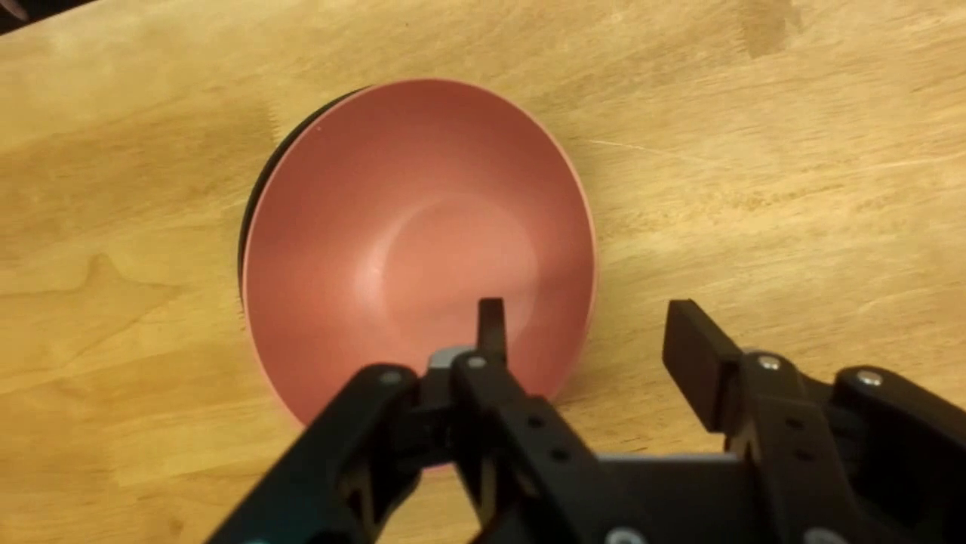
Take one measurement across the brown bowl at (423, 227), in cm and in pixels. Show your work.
Actual size ≈ 16.8 cm
Edge pixels: (239, 264), (592, 227)
Size in pixels = sqrt((592 - 239)^2 + (264 - 227)^2) = 355 px
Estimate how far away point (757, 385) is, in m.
0.114
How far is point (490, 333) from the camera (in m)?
0.141
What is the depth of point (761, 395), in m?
0.106
